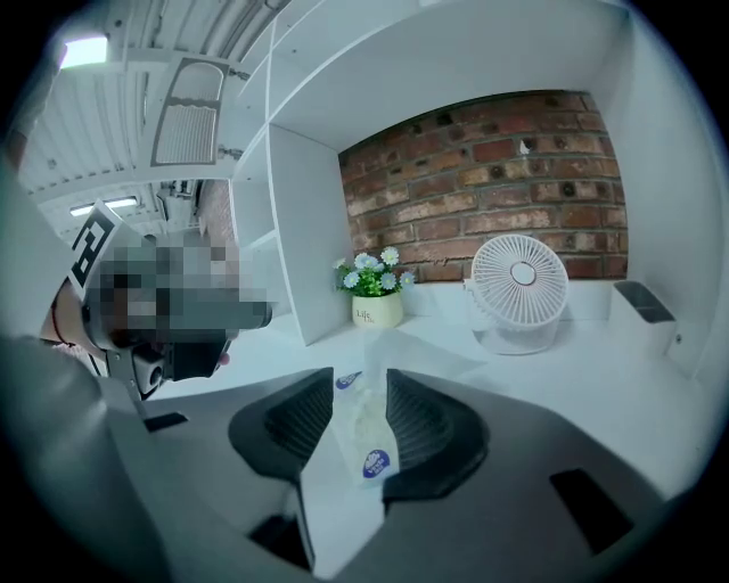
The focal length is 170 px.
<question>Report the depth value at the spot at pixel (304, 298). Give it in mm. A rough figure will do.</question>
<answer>361 mm.</answer>
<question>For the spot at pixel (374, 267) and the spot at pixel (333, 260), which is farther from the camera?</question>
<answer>The spot at pixel (333, 260).</answer>
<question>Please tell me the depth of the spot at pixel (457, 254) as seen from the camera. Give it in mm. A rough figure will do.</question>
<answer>412 mm.</answer>
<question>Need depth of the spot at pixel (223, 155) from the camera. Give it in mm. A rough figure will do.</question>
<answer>392 mm.</answer>
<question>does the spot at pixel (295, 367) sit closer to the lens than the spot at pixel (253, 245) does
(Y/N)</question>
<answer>Y.</answer>
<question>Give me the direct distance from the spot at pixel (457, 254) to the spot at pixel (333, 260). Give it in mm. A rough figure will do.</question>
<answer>323 mm.</answer>
